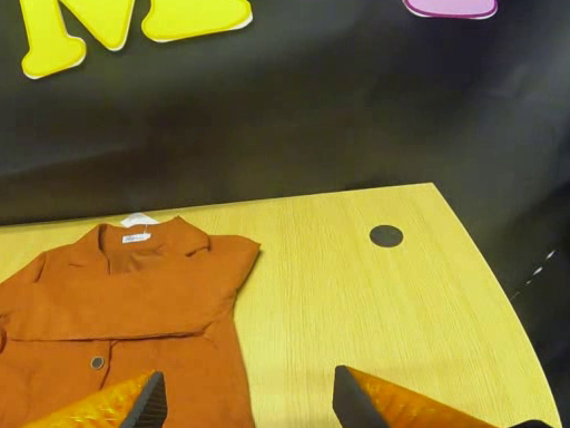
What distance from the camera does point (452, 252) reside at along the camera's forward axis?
52.0cm

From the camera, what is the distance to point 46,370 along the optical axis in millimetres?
353

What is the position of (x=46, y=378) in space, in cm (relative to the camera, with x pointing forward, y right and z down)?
(34.2, -30.5, 24.6)

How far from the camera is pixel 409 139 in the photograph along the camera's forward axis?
22.99 inches

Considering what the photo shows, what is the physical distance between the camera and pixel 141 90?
0.462m

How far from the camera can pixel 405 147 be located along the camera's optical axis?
23.52 inches

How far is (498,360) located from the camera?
34.4 centimetres

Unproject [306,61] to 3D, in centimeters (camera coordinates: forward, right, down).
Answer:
(46.4, 3.5, -24.3)

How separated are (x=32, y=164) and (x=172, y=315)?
0.409 m

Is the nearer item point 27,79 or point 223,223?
point 27,79

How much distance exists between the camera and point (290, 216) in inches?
25.02

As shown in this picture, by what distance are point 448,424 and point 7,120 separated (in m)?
0.688

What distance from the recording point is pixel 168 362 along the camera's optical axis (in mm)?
380

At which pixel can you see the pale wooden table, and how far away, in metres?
(381, 330), 0.414 metres

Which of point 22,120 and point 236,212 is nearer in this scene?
point 22,120

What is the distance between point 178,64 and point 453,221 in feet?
1.739

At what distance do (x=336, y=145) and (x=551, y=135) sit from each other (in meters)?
0.439

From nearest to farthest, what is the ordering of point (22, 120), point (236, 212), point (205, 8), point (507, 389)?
1. point (507, 389)
2. point (205, 8)
3. point (22, 120)
4. point (236, 212)

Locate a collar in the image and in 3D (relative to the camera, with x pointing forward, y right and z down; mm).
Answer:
(185, 236), at (578, -166, 43)
